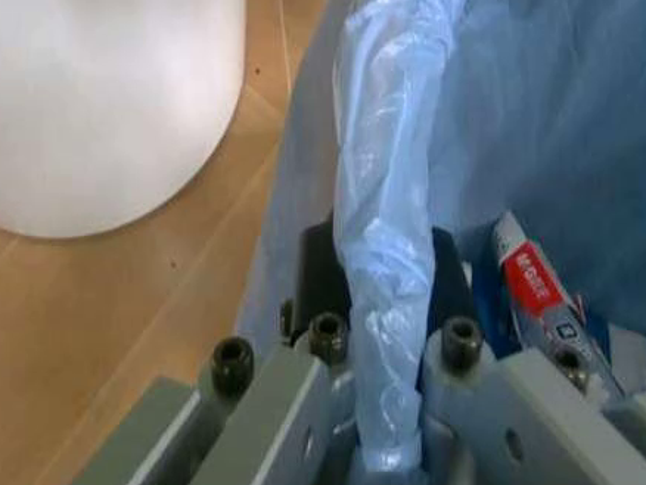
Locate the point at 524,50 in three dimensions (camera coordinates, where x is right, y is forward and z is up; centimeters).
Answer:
(7.6, 17.7, 5.4)

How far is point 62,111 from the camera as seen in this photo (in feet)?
1.07

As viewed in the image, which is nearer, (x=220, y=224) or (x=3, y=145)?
(x=3, y=145)

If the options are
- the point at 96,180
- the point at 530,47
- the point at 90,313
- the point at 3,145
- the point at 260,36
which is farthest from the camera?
the point at 260,36

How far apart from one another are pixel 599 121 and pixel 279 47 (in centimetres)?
41.9

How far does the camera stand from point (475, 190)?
22.0cm

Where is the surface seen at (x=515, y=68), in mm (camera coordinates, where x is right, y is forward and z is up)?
(75, 182, 50)

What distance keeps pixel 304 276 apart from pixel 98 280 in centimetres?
40.2

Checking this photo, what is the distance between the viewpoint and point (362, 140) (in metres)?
0.10

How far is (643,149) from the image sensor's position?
19.0 cm

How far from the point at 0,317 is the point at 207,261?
0.605 ft

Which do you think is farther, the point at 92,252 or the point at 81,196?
the point at 92,252

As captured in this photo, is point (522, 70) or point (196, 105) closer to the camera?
point (522, 70)

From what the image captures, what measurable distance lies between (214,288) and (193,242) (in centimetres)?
4.2

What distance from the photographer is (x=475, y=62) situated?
0.18 metres

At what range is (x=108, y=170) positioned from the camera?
0.39m

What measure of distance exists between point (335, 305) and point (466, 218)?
0.470 feet

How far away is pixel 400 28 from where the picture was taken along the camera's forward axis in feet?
0.32

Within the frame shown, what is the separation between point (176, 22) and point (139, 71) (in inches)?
1.46

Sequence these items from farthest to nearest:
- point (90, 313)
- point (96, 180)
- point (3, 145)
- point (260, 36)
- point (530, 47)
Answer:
point (260, 36), point (90, 313), point (96, 180), point (3, 145), point (530, 47)

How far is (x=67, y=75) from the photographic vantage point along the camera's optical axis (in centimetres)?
30.4

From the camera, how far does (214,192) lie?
492mm

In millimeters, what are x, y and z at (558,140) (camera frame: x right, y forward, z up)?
(99, 198, 32)
